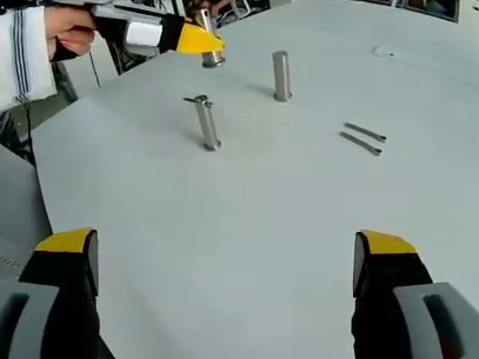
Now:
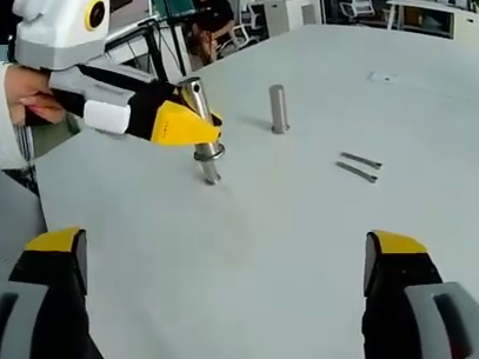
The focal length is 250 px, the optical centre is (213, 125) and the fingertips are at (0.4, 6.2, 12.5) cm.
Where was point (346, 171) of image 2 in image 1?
[350, 142]
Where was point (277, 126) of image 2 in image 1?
[279, 93]
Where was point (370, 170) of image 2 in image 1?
[374, 142]
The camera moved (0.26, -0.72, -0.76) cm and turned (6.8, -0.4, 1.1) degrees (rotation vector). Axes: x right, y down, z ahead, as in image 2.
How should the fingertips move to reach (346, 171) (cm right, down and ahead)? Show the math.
In image 1: (350, 142)
Lens distortion: too large to triangulate
Depth by eye ≈ 24.1 cm
Right of the camera ≈ 14.4 cm
Down from the camera ≈ 5.0 cm
Offset = (right, down, depth) − fingertips = (14.4, 5.0, 24.1) − (0.4, 6.2, 12.5) = (14.0, -1.2, 11.6) cm
Between the fingers? no
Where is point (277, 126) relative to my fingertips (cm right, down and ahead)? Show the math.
In image 1: (279, 93)
Lens distortion: small
Corrected for the turn = (279, 93) rotated by (-6.8, 0.4, -1.1) degrees = (280, 122)
Parallax in y = 122 − 126 = -4 px, too small to triangulate
Depth by eye ≈ 33.2 cm
Right of the camera = (x − centre x) × depth ÷ focal length = (277 − 213) × 33.2 ÷ 250 = 8.5 cm
Down from the camera = (y − centre y) × depth ÷ focal length = (126 − 125) × 33.2 ÷ 250 = 0.1 cm
Offset = (right, down, depth) − fingertips = (8.5, 0.1, 33.2) − (0.4, 6.2, 12.5) = (8.1, -6.1, 20.7) cm
Between the fingers? no
